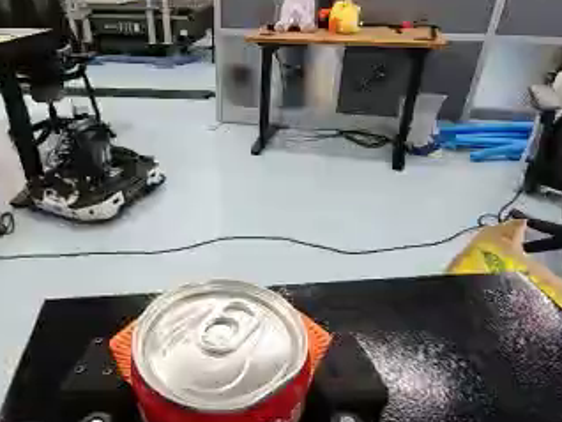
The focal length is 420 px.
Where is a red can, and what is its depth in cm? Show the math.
Location: (220, 346)
Endpoints: (135, 390), (308, 390)
Size in pixels = 308 − 135 = 173 px
Actual size ≈ 5.3 cm
Depth = focal length × actual size / size in pixels = 420 × 5.3 / 173 = 12.9 cm
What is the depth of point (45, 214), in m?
2.135
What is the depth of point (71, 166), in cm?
215.9
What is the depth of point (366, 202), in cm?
221.2
